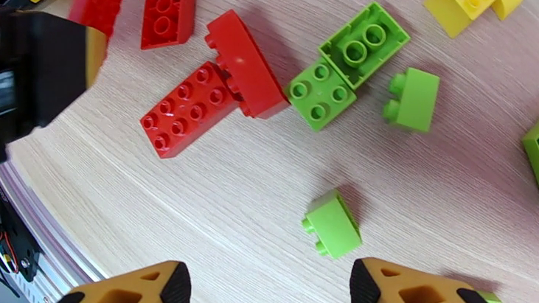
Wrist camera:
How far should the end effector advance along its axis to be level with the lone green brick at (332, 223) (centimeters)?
Approximately 5.8 centimeters.
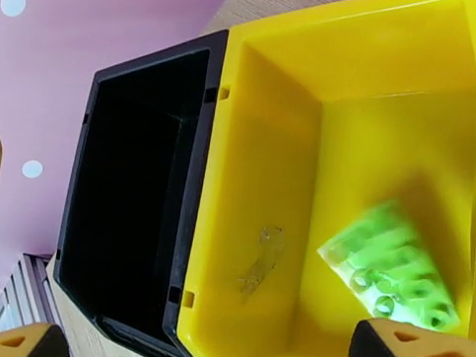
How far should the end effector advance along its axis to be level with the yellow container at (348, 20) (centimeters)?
Approximately 9.8 centimeters.
